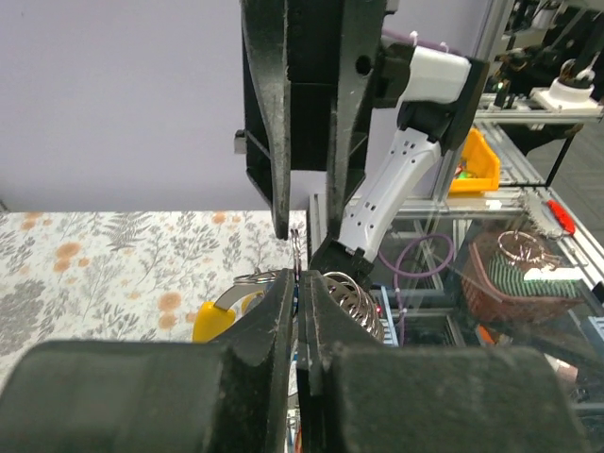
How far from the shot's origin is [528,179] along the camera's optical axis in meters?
0.93

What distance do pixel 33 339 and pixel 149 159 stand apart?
396 mm

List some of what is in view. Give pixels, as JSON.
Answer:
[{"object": "keyring", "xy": [296, 247]}]

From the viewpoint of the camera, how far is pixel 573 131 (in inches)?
56.23

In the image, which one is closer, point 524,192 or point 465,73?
point 465,73

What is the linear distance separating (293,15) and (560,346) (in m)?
0.65

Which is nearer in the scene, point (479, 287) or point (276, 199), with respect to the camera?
point (276, 199)

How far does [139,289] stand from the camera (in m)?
0.65

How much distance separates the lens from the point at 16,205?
851 millimetres

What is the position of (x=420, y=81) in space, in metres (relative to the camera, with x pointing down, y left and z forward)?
(-0.164, -0.127, 0.398)

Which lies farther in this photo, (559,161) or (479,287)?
(559,161)

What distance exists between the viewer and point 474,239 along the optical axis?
2.501ft

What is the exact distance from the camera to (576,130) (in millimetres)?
1433

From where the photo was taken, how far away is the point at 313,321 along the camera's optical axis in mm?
89

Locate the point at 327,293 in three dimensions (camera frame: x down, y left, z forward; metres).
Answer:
(0.019, -0.007, 0.114)

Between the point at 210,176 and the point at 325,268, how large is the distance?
414 mm

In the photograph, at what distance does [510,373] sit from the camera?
0.03 metres

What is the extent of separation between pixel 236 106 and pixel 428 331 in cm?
53.7
